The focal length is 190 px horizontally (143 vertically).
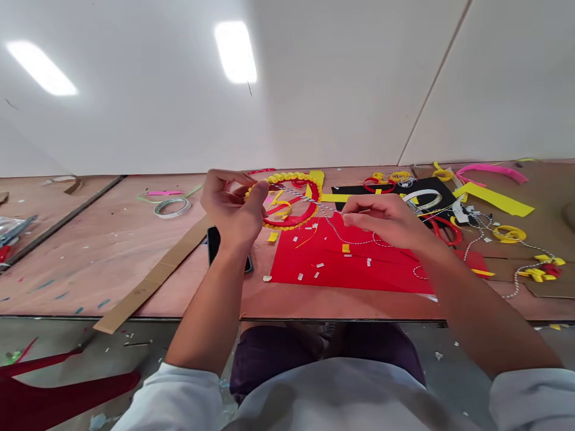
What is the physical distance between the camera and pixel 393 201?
217mm

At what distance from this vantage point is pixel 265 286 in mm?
355

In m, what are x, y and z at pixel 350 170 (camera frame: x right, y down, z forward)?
(0.212, -0.204, 0.623)

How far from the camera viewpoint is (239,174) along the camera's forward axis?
0.740 ft

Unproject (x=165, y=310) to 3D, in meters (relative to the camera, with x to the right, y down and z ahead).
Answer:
(-0.211, 0.219, 0.349)

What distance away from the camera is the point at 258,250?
42.1cm

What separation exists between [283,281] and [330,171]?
480mm

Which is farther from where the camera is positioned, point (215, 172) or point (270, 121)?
point (270, 121)

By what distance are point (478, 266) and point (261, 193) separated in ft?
1.45

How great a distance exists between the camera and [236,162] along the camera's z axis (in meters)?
0.66

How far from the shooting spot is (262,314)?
32.3 centimetres

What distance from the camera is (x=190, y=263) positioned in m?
0.42

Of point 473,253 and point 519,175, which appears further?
point 519,175

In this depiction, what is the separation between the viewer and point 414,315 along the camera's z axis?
0.29 m

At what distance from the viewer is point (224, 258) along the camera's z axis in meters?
0.25

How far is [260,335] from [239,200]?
2.040 feet

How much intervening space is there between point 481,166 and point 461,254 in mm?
446

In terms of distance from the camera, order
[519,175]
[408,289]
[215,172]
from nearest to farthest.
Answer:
1. [215,172]
2. [408,289]
3. [519,175]

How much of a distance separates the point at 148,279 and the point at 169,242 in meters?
0.11

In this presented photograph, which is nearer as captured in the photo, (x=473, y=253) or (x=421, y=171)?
(x=473, y=253)

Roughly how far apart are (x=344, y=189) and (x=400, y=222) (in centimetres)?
36.8

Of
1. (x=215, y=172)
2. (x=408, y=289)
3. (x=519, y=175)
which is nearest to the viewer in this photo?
(x=215, y=172)

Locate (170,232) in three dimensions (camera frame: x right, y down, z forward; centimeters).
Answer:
(-29.0, 5.5, 49.5)
